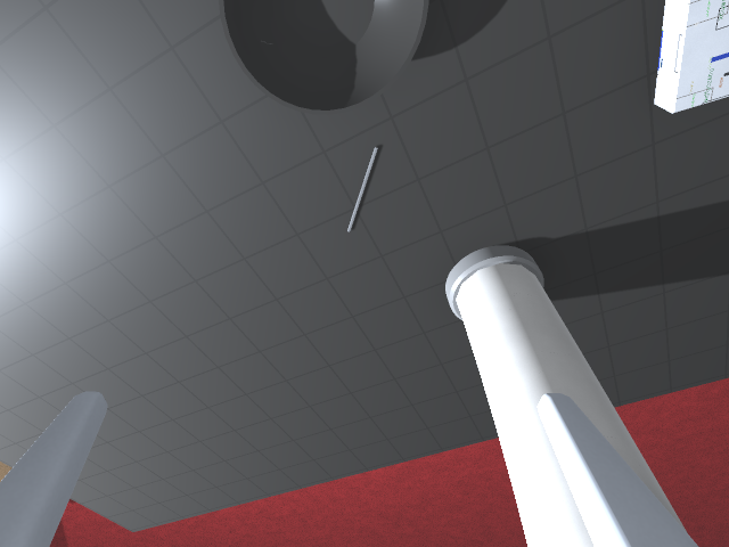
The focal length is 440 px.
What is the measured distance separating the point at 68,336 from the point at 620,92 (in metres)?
0.572

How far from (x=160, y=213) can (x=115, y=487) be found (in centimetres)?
53.8

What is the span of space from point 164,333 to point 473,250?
33.9 centimetres

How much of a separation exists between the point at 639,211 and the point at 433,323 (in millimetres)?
214

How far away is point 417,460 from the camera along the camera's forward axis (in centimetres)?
221.5

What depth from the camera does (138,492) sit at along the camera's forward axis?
68.6 cm

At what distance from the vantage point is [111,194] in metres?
0.364

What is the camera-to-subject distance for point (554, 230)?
424 mm

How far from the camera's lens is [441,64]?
32.5 cm

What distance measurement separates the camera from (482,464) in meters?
2.265

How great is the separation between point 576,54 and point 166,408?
0.573 meters

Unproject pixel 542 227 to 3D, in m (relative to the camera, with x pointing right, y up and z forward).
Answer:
(0.162, 0.042, 0.421)

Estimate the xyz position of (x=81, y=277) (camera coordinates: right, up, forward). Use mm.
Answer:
(-283, -4, 416)

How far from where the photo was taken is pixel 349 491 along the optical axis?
2.380 meters

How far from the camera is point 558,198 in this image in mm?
403

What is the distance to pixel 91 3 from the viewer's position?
279mm

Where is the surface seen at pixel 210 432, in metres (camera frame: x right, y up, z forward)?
(-0.214, -0.220, 0.592)
